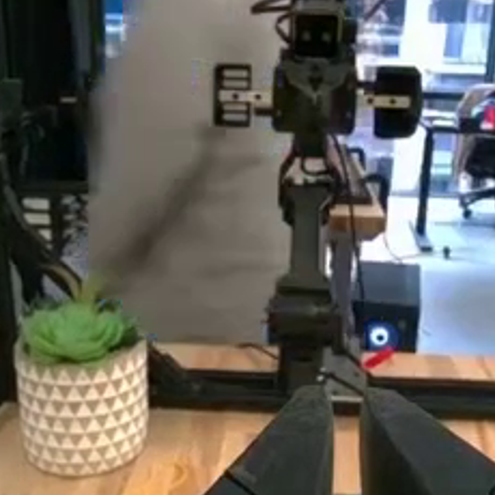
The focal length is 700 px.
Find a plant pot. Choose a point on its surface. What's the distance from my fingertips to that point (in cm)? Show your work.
Where the fingertips would meet: at (360, 426), depth ≈ 10.9 cm
Plant pot: at (82, 401), depth ≈ 67.8 cm
Forward = object depth − fingertip depth = 67.8 − 10.9 = 56.9 cm
Right of the fingertips ≈ -21.3 cm
Down from the fingertips ≈ 7.2 cm
Total distance = √(forward² + right² + down²) = √(56.9² + (-21.3)² + 7.2²) = 61.2 cm
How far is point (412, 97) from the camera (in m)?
0.60
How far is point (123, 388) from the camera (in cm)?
69.8
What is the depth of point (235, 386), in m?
0.87
